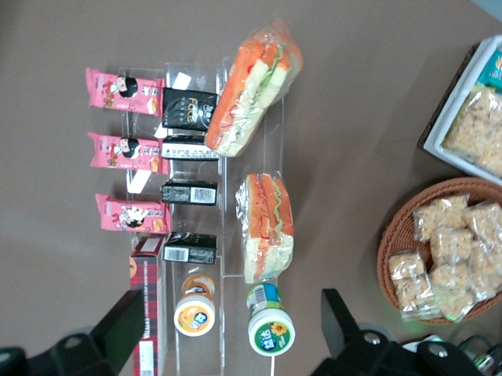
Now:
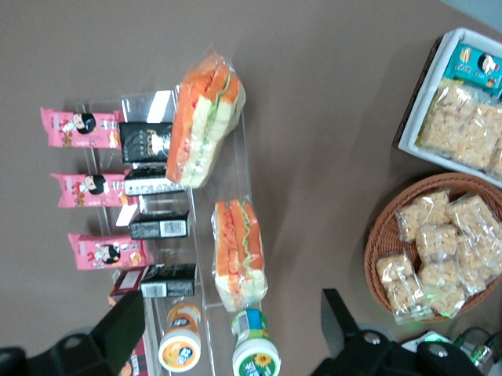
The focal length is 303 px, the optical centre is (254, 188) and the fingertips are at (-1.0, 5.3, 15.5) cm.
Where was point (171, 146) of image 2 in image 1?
[217, 109]
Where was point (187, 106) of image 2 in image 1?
[243, 68]
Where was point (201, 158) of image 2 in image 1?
[244, 125]
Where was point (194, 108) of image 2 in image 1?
[249, 72]
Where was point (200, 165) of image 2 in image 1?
[241, 133]
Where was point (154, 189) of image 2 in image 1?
[190, 155]
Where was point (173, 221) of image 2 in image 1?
[204, 188]
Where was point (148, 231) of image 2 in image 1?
[179, 195]
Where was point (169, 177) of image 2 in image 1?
[208, 143]
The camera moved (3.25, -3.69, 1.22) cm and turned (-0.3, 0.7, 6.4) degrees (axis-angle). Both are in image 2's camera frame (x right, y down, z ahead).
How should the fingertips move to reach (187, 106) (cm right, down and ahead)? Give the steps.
Same point in image 1: (243, 68)
Lens distortion: small
With the camera's turn undone = (243, 68) rotated by (0.3, -0.7, -6.4) degrees = (226, 68)
Disparity in x = 226 - 187 = 39 px
Pixels from centre = 226 - 254 = -28 px
Depth = (focal length * move right - pixels from centre * move ahead) / disparity = (303 * 3.25 - (-28) * 1.22) / 39 = (984.75 - (-34.16)) / 39 = 1018.91 / 39 = 26.1 cm
Right of the camera = (x - centre x) * depth / focal length = (187 - 254) * 26.1 / 303 = -5.8 cm
Down from the camera = (y - centre y) * depth / focal length = (106 - 188) * 26.1 / 303 = -7.1 cm
From the fingertips = (right, down, depth) - fingertips = (-5.8, -7.1, 26.1) - (-1.0, 5.3, 15.5) = (-4.8, -12.4, 10.6) cm
Between the fingers? no
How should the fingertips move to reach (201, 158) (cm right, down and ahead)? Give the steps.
Same point in image 1: (244, 125)
Lens distortion: small
With the camera's turn undone = (244, 125) rotated by (0.3, -0.7, -6.4) degrees = (233, 125)
Disparity in y = 125 - 158 = -33 px
Pixels from centre = 125 - 188 = -63 px
Depth = (focal length * move down - pixels from centre * move ahead) / disparity = (303 * (-3.69) - (-63) * 1.22) / (-33) = (-1118.07 - (-76.86)) / (-33) = -1041.21 / (-33) = 31.6 cm
Right of the camera = (x - centre x) * depth / focal length = (201 - 254) * 31.6 / 303 = -5.5 cm
Down from the camera = (y - centre y) * depth / focal length = (158 - 188) * 31.6 / 303 = -3.1 cm
From the fingertips = (right, down, depth) - fingertips = (-5.5, -3.1, 31.6) - (-1.0, 5.3, 15.5) = (-4.5, -8.4, 16.1) cm
Between the fingers? no
